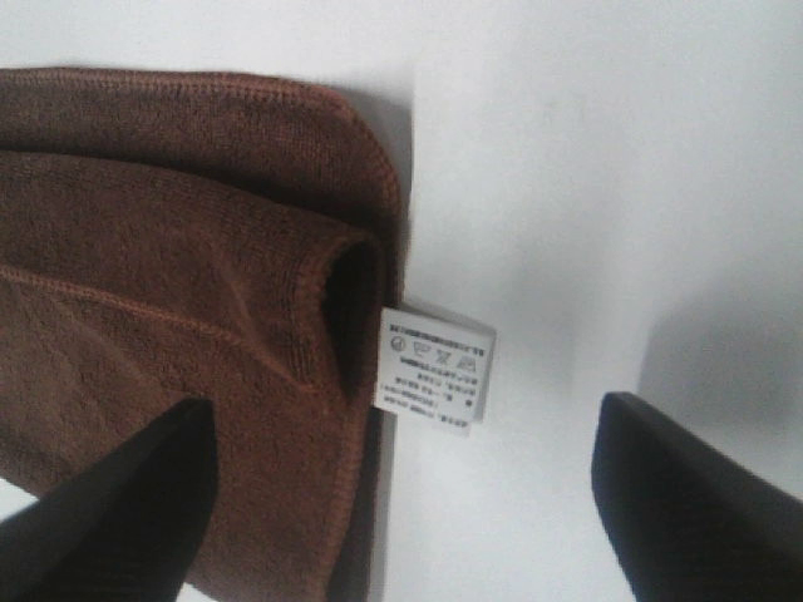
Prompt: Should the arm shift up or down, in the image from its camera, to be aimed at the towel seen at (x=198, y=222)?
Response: Up.

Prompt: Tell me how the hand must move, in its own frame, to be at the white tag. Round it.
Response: Right by 1 centimeter, up by 1 centimeter and forward by 2 centimeters.

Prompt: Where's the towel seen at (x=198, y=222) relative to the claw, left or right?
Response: Left.

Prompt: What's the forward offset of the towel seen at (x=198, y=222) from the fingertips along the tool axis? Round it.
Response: Approx. 4 centimeters.

